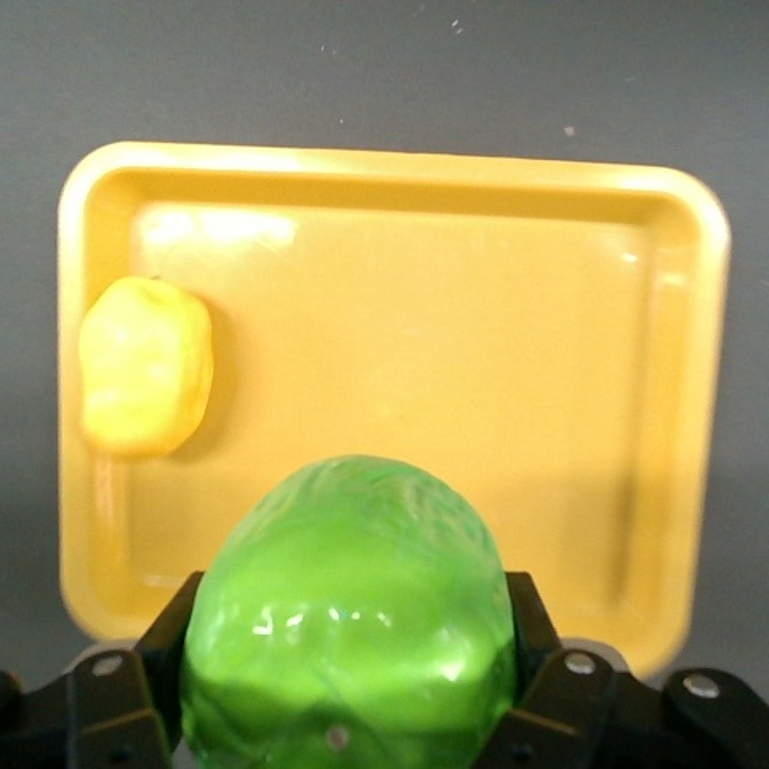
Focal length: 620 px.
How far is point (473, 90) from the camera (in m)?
0.325
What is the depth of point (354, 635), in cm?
11.9
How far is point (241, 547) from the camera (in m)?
0.138
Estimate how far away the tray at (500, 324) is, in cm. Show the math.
True size: about 33.2 cm
Edges: (59, 380), (709, 425)
Apparent size = sqrt((709 - 59)^2 + (425 - 380)^2) = 652 px
Distance = focal length * true size / apparent size = 620 * 33.2 / 652 = 31.6 cm
